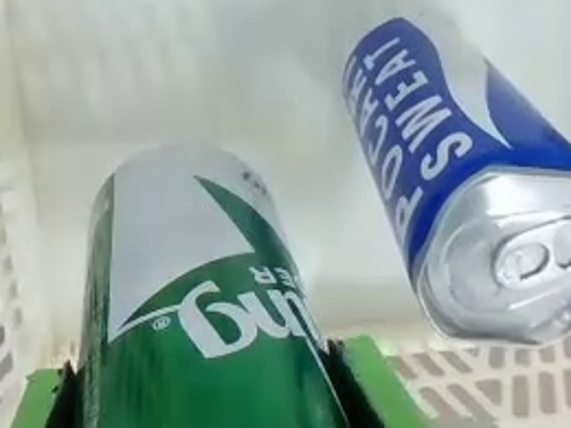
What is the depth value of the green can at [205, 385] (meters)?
Roughly 0.122 m.
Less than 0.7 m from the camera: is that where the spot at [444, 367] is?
Yes.
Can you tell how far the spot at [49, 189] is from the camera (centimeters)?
Roughly 30.3 cm.
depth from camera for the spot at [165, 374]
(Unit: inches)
Roughly 5.0 in.
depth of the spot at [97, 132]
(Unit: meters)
Roughly 0.295 m.
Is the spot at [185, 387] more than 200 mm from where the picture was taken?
No.
